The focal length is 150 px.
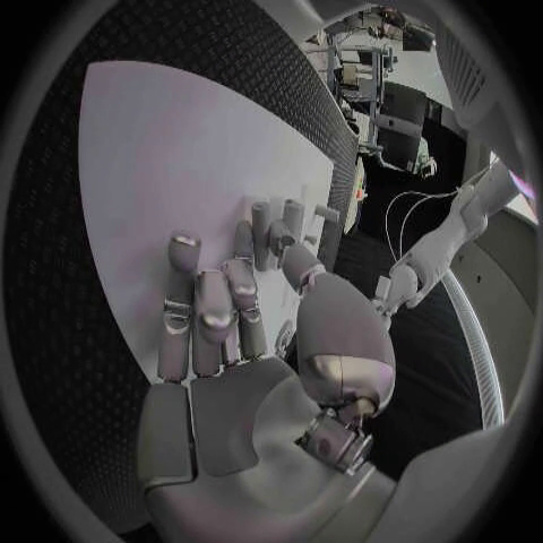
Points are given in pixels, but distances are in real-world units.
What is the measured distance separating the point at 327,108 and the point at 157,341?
0.354 metres

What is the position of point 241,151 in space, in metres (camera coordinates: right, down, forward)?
(-0.020, -0.075, 0.103)

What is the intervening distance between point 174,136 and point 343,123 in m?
0.418

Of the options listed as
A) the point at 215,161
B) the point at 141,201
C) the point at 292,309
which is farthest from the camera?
the point at 292,309

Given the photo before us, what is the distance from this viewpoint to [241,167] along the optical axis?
4.26 inches

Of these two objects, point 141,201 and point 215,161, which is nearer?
point 141,201

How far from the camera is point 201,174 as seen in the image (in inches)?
3.35

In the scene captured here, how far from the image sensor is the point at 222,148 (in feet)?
0.294

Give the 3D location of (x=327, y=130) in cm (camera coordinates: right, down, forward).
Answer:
(11.2, -21.1, 22.5)

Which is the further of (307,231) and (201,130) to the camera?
(307,231)

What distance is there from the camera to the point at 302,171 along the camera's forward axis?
186 mm

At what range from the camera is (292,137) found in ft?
0.482

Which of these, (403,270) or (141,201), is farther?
(403,270)

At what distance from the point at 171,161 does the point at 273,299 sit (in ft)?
0.631

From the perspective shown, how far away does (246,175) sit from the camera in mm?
115

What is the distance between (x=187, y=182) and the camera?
79mm

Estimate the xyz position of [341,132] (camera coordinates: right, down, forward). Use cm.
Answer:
(18.4, -27.7, 29.3)

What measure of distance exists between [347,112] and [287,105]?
146.0 cm

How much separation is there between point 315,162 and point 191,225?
20.6 cm

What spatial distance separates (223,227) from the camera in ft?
0.373

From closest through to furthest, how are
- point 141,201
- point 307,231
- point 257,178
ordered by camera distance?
point 141,201 < point 257,178 < point 307,231

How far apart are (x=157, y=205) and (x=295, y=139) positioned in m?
0.159

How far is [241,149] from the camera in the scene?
0.102 m
